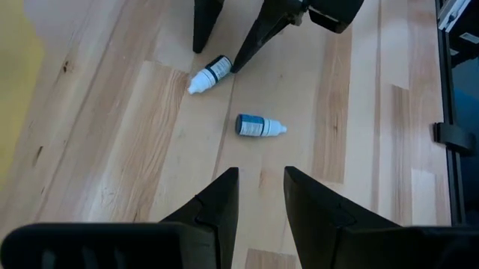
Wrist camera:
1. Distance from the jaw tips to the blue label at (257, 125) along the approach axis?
0.118 meters
